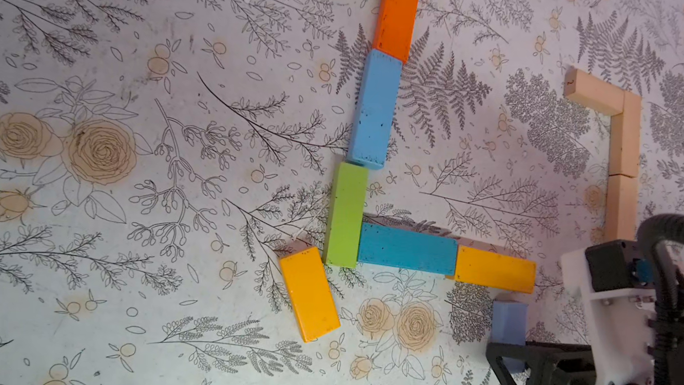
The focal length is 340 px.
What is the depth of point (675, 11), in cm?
44.8
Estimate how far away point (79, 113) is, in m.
0.21
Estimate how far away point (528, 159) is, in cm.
34.7
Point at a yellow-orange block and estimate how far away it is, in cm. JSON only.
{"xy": [301, 267], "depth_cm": 24.8}
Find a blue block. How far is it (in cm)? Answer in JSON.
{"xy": [384, 68], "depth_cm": 27.8}
